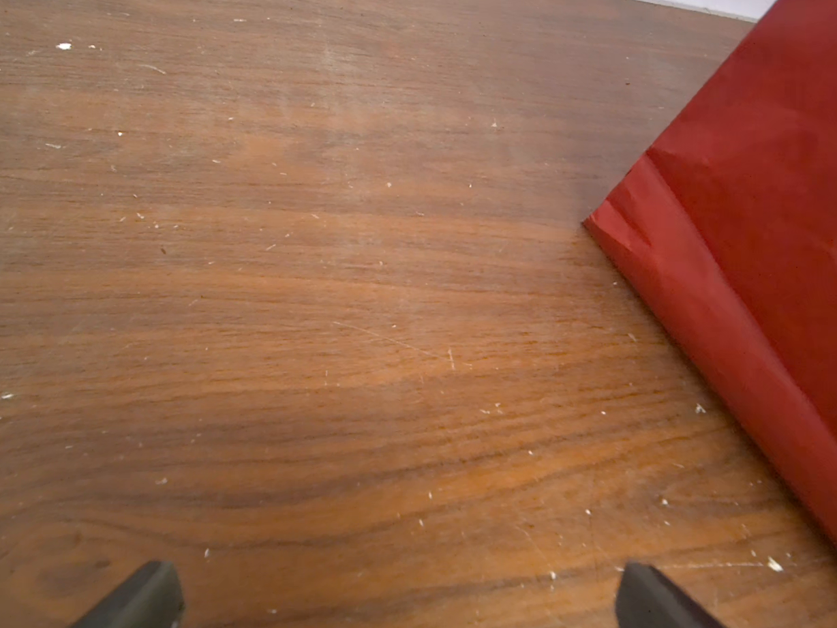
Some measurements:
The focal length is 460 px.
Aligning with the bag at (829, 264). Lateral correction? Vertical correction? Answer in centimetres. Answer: Right: 15.5 centimetres and up: 2.4 centimetres
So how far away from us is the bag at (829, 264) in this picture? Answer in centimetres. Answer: 16.2 centimetres
